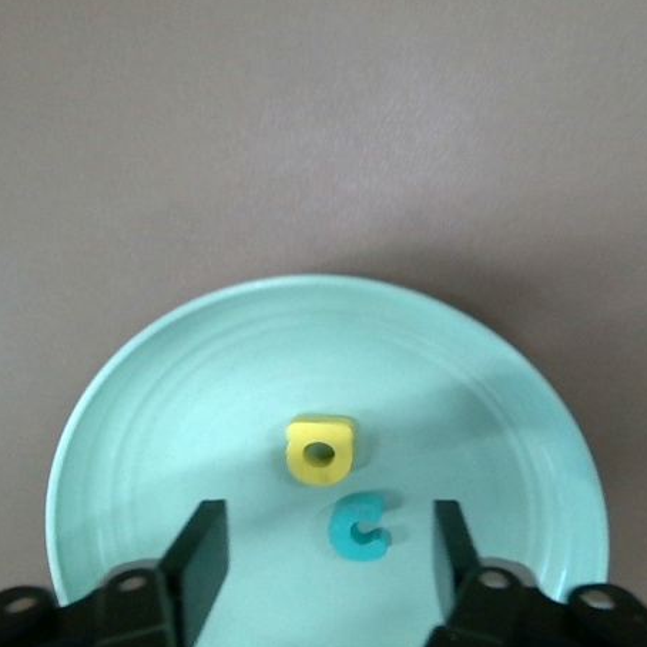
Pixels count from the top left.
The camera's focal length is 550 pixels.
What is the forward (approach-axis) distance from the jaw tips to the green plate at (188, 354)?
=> 3.6 centimetres
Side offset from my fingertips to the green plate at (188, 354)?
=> left: 5.2 centimetres
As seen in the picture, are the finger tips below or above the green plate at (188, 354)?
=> below
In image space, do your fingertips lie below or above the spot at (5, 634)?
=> above
